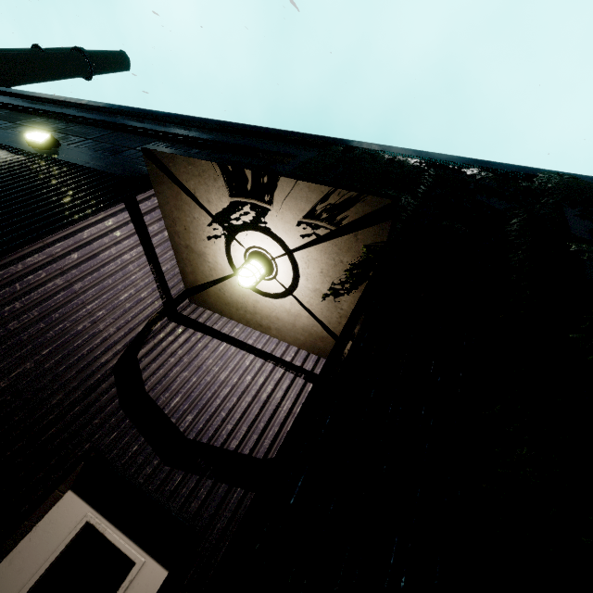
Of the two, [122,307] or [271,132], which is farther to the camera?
[271,132]

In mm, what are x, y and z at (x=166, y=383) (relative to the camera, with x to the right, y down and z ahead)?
(-1751, 1165, 3988)

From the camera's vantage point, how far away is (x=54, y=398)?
3.52m

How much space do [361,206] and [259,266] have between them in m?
1.45

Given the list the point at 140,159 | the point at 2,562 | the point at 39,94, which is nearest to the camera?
the point at 2,562

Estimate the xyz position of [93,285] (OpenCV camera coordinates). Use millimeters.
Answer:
(-2403, -126, 3504)

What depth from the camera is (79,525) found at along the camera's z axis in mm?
2965

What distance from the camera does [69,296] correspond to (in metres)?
3.29

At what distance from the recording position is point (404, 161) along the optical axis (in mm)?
4492

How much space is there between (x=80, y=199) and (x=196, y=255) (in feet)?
4.82

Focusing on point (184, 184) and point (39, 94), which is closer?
point (184, 184)

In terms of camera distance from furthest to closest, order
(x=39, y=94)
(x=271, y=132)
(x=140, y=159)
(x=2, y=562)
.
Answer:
(x=39, y=94), (x=271, y=132), (x=140, y=159), (x=2, y=562)

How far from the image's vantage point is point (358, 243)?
2.90 m

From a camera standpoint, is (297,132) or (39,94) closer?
(297,132)

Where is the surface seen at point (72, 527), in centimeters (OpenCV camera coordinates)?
(-224, 231, 297)

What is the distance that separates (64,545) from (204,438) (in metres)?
1.50

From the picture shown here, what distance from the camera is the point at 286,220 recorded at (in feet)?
10.3

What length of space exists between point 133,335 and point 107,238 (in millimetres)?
1504

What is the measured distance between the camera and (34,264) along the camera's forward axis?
114 inches

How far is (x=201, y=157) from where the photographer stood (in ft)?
10.6

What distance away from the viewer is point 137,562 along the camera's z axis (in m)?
2.77

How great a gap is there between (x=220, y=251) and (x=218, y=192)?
2.78 feet

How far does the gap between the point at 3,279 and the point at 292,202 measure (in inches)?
109
